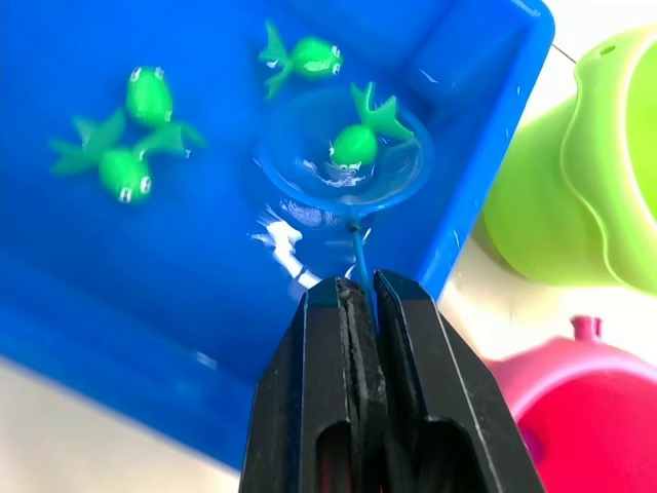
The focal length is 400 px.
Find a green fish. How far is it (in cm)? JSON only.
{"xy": [360, 142], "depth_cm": 17.2}
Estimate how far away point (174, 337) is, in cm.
15.7
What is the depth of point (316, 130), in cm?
18.1
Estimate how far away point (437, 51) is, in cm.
18.8
